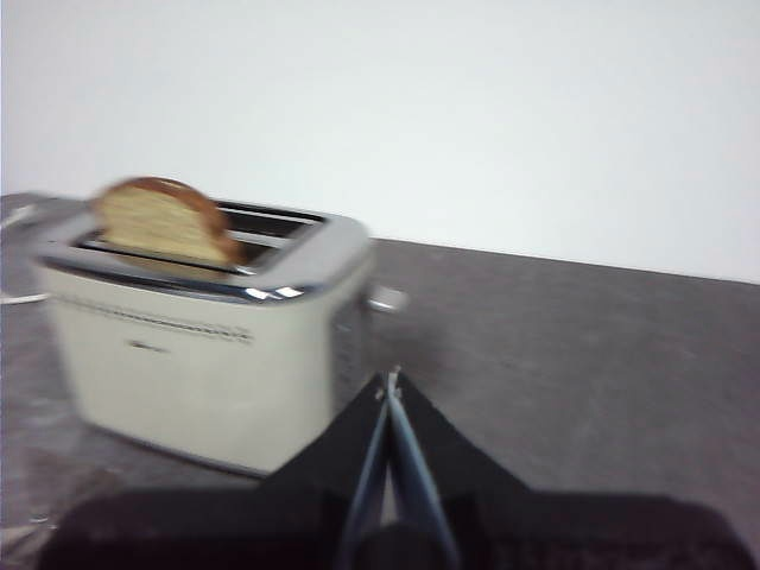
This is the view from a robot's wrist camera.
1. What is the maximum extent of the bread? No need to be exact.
approx. 104 mm
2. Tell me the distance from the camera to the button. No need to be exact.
approx. 431 mm
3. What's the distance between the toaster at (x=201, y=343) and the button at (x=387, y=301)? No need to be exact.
approx. 144 mm
